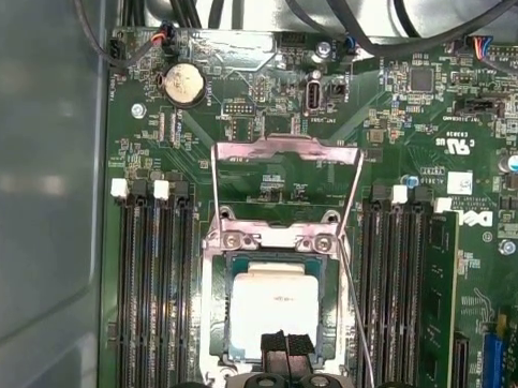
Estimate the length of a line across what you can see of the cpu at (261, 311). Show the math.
True size ≈ 4.6 cm
Edges: (228, 310), (318, 313)
Size in the image = √((318 - 228)² + (313 - 310)²) = 90 px
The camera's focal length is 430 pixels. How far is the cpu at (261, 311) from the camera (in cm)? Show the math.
Depth = focal length × true size / size in the image = 430 × 4.6 / 90 = 22.0 cm
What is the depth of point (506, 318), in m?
0.21
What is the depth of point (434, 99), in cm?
22.2
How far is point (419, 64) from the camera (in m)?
0.22
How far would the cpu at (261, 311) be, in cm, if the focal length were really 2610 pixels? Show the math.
Depth = focal length × true size / size in the image = 2610 × 4.6 / 90 = 133.4 cm
